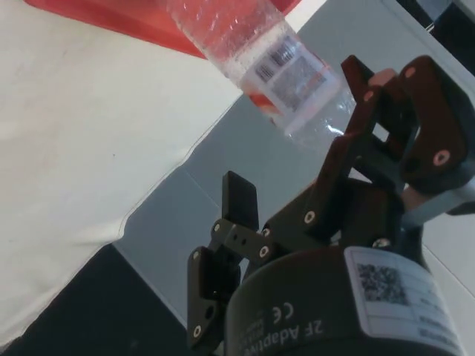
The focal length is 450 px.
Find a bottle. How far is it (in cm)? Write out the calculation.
Location: (245, 36)
Opposite edges: (238, 86), (293, 30)
Size in pixels = sqrt((293 - 238)^2 + (86 - 30)^2) = 78 px
Real size ≈ 5.3 cm
Depth = focal length * real size / size in pixels = 450 * 5.3 / 78 = 30.6 cm
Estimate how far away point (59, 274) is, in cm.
85.7
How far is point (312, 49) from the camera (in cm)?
132.4
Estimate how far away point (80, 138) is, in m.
0.47
